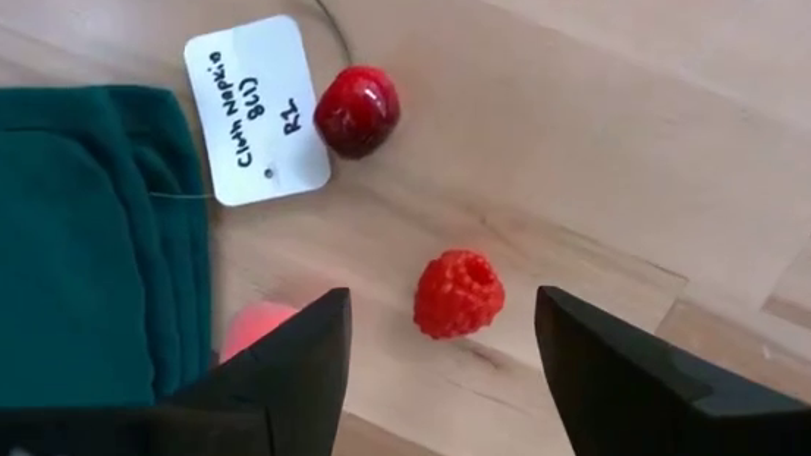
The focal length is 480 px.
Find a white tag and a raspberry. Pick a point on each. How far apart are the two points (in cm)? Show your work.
White tag: pixel (254, 107), depth ~ 13.9 cm
Raspberry: pixel (459, 293), depth ~ 12.6 cm
Gap in the image plane ~ 7.9 cm
Depth gap = 13.9 - 12.6 = 1.3 cm
Total distance = sqrt(gap in the image plane**2 + depth gap**2) = sqrt(7.9**2 + 1.3**2) = 8.0 cm
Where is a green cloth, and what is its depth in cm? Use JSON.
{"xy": [57, 241], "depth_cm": 15.1}
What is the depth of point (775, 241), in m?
0.127
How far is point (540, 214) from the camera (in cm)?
13.5
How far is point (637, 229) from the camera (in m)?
0.132
